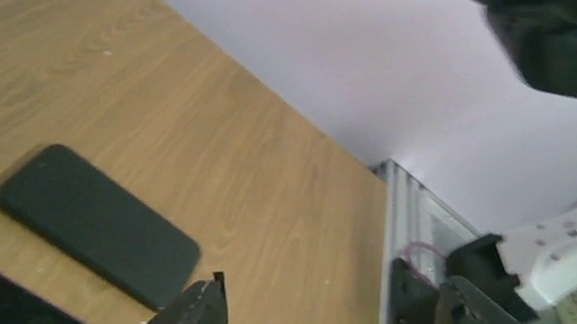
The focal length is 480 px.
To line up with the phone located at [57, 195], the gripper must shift left.
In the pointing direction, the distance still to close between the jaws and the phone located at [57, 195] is 220 mm.
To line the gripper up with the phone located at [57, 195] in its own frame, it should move 195 mm to the left and 114 mm down.
